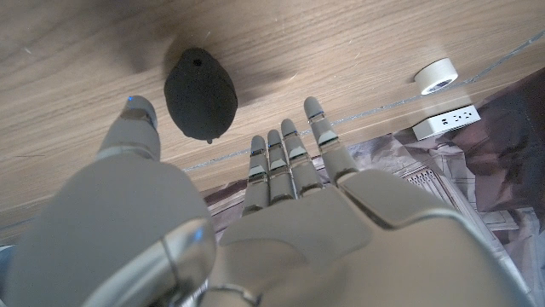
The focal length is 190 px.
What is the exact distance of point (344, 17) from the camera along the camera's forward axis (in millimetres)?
147

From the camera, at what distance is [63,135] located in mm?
183

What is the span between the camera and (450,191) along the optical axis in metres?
0.536

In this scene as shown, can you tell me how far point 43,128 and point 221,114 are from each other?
16.3cm

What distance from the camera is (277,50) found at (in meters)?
0.159

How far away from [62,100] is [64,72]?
3.2 cm

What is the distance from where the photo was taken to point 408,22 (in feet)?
0.561

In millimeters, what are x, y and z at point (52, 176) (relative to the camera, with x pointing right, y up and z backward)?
(-288, -23, -255)

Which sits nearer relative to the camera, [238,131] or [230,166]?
[238,131]

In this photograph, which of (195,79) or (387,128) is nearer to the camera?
(195,79)

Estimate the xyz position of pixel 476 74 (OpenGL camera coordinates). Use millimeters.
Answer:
(370, 136, -339)

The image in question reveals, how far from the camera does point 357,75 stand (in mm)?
230

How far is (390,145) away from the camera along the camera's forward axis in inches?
24.06

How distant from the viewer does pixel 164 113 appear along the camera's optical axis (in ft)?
0.643

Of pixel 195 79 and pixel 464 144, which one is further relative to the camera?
pixel 464 144

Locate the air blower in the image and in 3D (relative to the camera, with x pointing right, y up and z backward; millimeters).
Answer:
(200,95), at (-46, 39, -128)

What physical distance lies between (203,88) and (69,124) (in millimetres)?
145

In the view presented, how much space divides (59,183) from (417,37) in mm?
491
